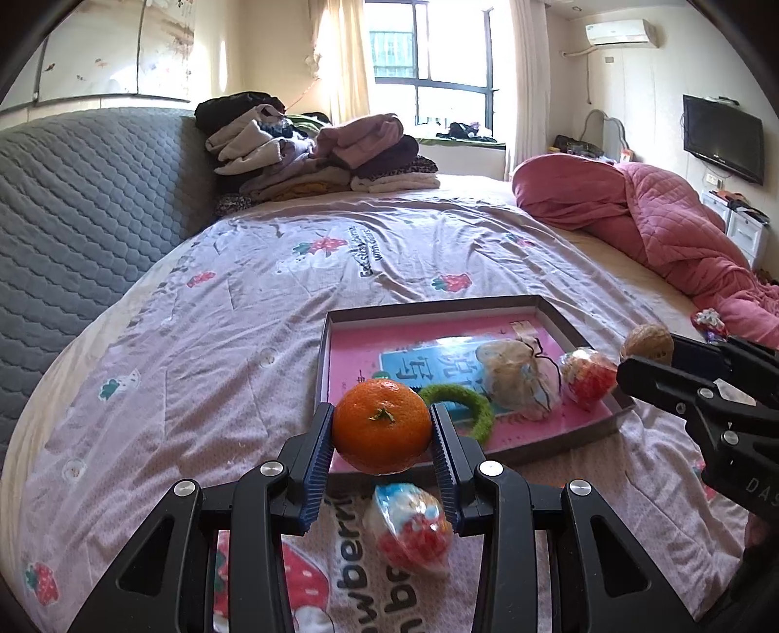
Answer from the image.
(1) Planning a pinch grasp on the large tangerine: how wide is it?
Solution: 1.4 inches
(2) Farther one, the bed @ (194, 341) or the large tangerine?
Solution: the bed
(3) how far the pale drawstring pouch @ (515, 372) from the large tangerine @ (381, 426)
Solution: 8.3 inches
